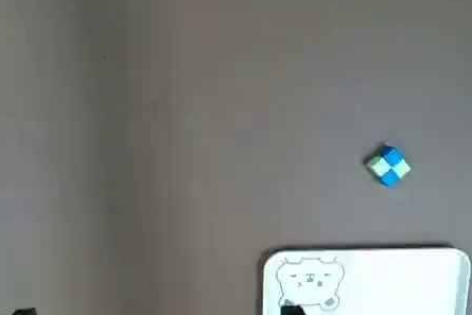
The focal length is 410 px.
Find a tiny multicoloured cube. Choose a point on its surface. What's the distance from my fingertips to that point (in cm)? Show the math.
Where the fingertips would meet: pixel (163, 309), depth ≈ 15.6 cm
Tiny multicoloured cube: pixel (388, 165), depth ≈ 56.3 cm
Ahead = object depth − fingertip depth = 56.3 − 15.6 = 40.7 cm
Right of the fingertips ≈ 28.8 cm
Down from the fingertips ≈ -5.4 cm
Distance = √(ahead² + right² + down²) = √(40.7² + 28.8² + (-5.4)²) = 50.2 cm
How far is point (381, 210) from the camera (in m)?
0.594
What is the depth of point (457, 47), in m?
0.552
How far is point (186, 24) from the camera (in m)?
0.550
